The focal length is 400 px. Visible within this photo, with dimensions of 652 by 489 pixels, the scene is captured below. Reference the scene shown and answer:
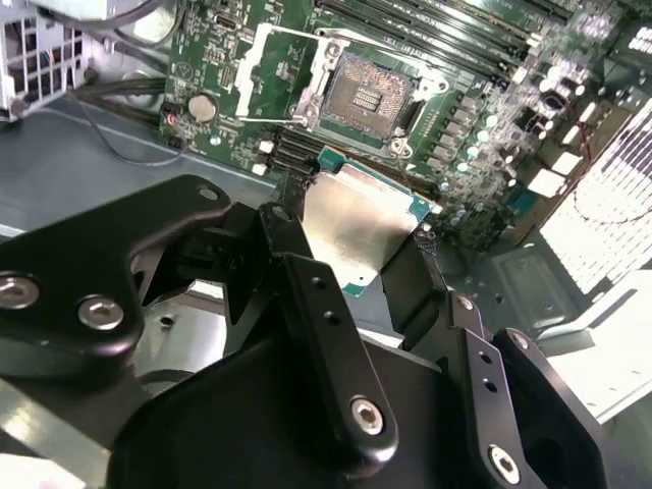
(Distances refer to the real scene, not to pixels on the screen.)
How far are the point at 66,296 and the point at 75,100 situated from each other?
300 millimetres

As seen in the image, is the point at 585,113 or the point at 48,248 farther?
the point at 585,113

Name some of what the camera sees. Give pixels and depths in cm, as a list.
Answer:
- central cutout (283, 76): 29.3 cm

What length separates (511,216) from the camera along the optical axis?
13.69 inches

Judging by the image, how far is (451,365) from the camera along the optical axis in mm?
93

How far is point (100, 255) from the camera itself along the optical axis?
0.237ft

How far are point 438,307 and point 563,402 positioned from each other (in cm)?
3.9

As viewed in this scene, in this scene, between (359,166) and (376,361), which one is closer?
(376,361)

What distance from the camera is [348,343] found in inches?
2.99

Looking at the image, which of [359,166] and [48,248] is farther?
[359,166]

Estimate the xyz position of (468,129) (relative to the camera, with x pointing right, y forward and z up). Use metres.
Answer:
(0.111, 0.311, 0.087)

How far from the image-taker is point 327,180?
0.136 metres

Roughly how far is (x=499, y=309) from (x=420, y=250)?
0.183m

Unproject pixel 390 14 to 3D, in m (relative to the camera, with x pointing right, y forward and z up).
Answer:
(0.044, 0.265, 0.151)

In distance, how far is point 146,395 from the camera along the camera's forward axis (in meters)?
0.063

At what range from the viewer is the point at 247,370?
70 millimetres

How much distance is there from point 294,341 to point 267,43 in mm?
259

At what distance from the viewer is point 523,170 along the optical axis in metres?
0.320
